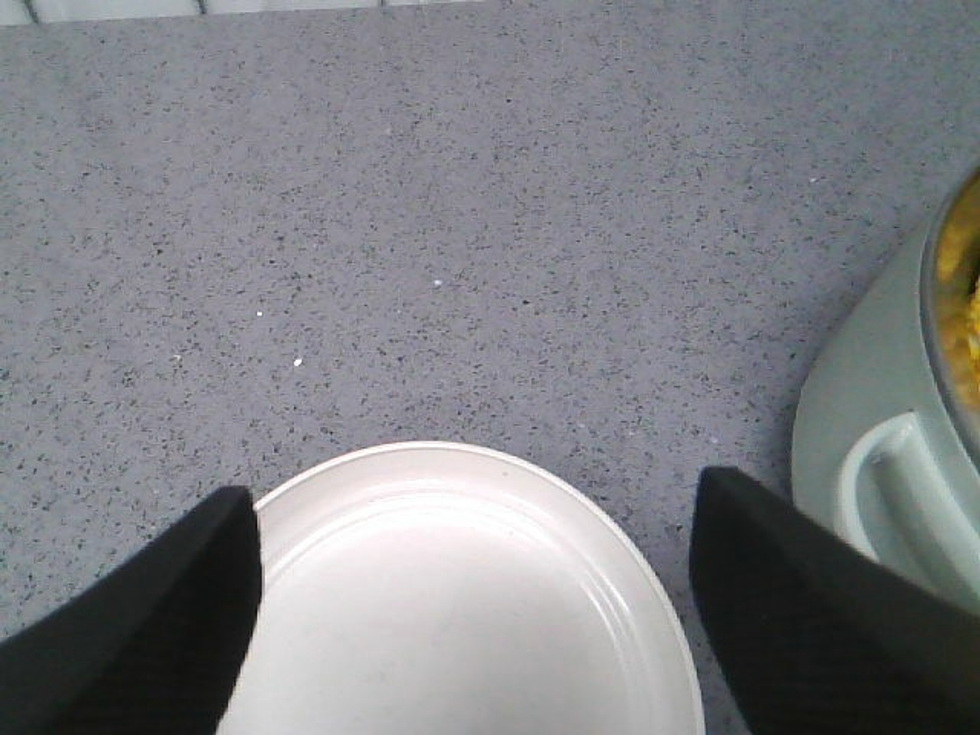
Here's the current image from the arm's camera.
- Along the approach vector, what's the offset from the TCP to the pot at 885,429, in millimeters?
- Roughly 89 mm.
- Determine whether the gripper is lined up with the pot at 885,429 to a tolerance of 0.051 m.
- No.
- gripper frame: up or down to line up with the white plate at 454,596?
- Down.
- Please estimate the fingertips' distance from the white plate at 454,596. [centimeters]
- Roughly 20.0 cm.
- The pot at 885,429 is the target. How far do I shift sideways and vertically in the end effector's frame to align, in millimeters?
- 120 mm right; 33 mm down.
